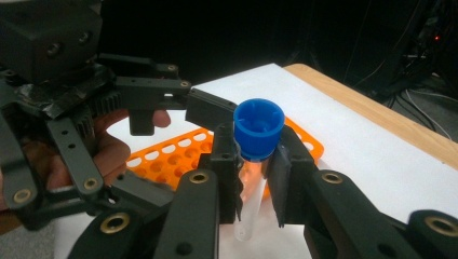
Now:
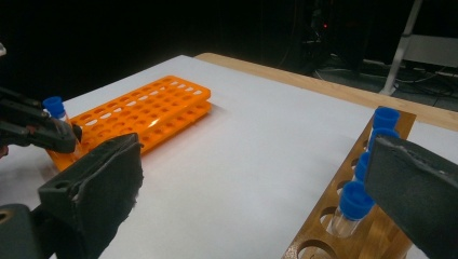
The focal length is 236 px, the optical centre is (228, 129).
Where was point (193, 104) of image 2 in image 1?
hidden
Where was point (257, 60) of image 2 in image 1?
[341, 67]
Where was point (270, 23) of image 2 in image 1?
[371, 27]
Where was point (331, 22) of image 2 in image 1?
[447, 34]
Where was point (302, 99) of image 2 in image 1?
[447, 185]
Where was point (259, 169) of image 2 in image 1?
out of view
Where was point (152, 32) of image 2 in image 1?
[236, 19]
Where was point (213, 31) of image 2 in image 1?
[298, 25]
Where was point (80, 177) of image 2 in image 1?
on the gripper
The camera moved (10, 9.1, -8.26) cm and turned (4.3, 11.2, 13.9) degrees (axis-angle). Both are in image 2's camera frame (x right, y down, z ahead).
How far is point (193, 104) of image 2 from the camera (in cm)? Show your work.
In image 1: hidden, so can't triangulate
Depth ~ 38.2 cm
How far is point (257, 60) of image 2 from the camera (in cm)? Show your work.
In image 1: (341, 67)
Lens distortion: small
With the camera's turn undone = (341, 67) rotated by (-4.3, -11.2, -13.9) degrees = (273, 71)
Parallax in x = 273 - 257 = 16 px
Pixels from centre = 273 - 228 = 45 px
Depth = (focal length * move right - pixels from centre * move ahead) / parallax = (236 * 10 - 45 * (-8.26)) / 16 = (2360 - (-371.7)) / 16 = 2731.7 / 16 = 170.7 cm
